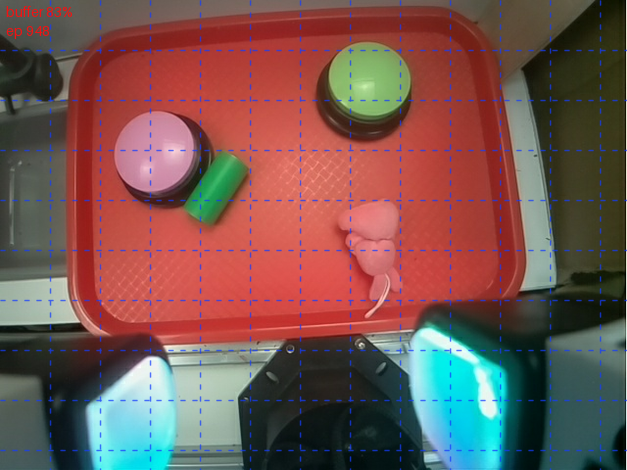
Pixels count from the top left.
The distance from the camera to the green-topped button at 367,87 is 27.3 centimetres.
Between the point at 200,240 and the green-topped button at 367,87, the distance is 19.9 centimetres.
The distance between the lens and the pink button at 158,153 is 26.2 centimetres.
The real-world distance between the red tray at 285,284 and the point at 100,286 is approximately 17.2 centimetres.
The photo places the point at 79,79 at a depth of 29.2 centimetres.
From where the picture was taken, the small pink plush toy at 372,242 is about 26.6 centimetres away.
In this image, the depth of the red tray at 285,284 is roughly 29.0 centimetres.
